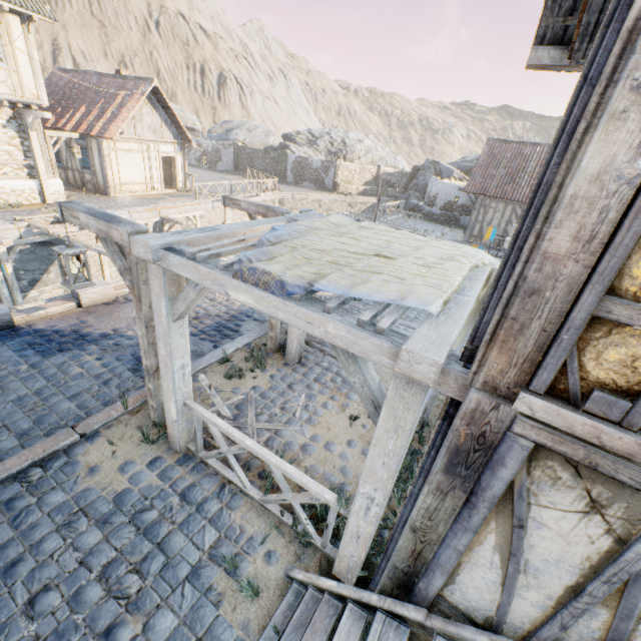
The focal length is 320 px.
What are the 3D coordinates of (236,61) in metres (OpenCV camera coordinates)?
(-17.16, -53.11, 65.75)

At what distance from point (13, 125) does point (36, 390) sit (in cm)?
1491

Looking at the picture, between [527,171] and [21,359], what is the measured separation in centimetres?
2343

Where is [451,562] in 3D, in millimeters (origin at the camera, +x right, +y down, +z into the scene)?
(940, 1739, 2305)

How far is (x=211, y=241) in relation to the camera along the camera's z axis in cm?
365

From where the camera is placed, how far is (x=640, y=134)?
118cm

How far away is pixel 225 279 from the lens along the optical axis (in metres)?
2.79

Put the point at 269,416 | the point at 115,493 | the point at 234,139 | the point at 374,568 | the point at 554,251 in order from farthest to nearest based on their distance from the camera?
the point at 234,139 → the point at 269,416 → the point at 115,493 → the point at 374,568 → the point at 554,251

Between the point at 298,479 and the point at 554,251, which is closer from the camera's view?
the point at 554,251

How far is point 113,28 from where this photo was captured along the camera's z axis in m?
53.6

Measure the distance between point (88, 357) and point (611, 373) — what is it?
7336 millimetres

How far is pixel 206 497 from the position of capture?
4.05 m

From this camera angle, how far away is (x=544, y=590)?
6.63 ft

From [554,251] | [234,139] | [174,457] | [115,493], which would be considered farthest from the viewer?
[234,139]

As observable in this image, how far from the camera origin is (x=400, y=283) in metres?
2.76

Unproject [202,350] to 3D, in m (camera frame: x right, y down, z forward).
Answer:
(-2.47, 0.62, 6.74)

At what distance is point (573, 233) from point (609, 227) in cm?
12

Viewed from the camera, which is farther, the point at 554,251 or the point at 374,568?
the point at 374,568

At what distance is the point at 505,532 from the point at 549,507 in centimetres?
37

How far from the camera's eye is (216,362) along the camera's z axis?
645 centimetres

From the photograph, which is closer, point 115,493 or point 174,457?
point 115,493

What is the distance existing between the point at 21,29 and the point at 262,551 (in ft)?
64.6

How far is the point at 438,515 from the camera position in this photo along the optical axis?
2232mm
